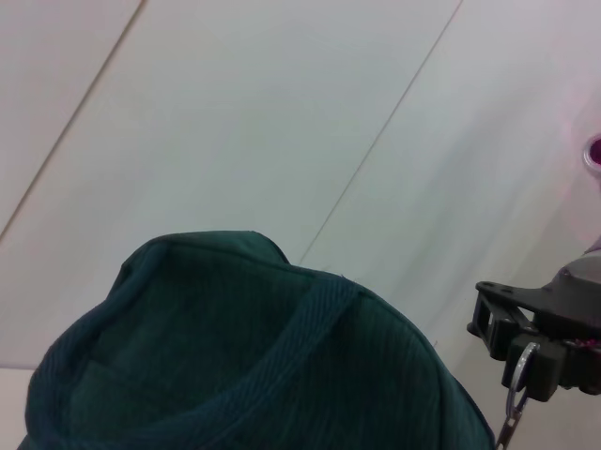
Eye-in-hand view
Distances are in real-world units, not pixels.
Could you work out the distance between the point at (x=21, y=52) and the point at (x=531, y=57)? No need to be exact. 30 inches
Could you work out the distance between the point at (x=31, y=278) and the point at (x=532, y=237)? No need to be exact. 50 inches
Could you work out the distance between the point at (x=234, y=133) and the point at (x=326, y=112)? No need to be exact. 5 inches
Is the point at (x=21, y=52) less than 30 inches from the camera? Yep
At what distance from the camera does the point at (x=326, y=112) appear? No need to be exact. 23 inches
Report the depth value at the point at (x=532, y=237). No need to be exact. 56 inches
